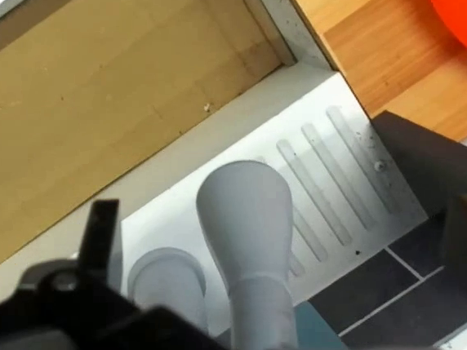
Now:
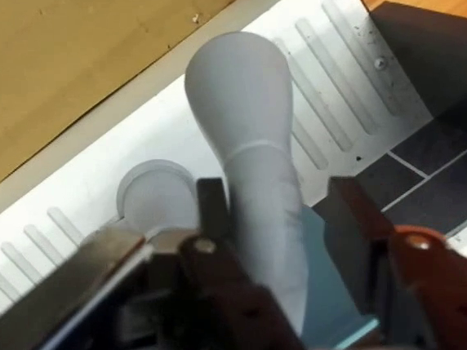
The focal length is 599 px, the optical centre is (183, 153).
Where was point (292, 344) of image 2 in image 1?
on the gripper
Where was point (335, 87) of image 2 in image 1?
[337, 186]
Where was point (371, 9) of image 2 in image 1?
[371, 117]
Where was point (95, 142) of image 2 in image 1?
hidden
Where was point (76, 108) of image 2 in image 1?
[90, 186]
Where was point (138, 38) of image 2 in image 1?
[152, 124]
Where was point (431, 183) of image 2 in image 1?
[425, 285]
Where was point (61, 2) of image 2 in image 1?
[82, 89]
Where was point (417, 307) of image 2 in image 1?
on the gripper
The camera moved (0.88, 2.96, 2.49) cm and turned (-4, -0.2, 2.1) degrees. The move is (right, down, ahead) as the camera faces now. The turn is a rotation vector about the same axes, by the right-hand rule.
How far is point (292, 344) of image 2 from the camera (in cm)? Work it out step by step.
Same point in image 1: it moves with the camera, so can't triangulate
Depth ≈ 9.1 cm
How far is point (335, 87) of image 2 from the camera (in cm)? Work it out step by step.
Same point in image 1: (337, 186)
Lens distortion: small
Without the rotation = (337, 186) rotated by (4, 0.2, -2.1) degrees = (339, 138)
Disparity in y = 138 − 87 = 51 px
Pixels from centre = 138 − 153 = -15 px
Depth = (focal length × move down − pixels from centre × move ahead) ÷ disparity = (599 × 2.96 − (-15) × 2.49) ÷ 51 = (1773.04 − (-37.35)) ÷ 51 = 1810.39 ÷ 51 = 35.5 cm
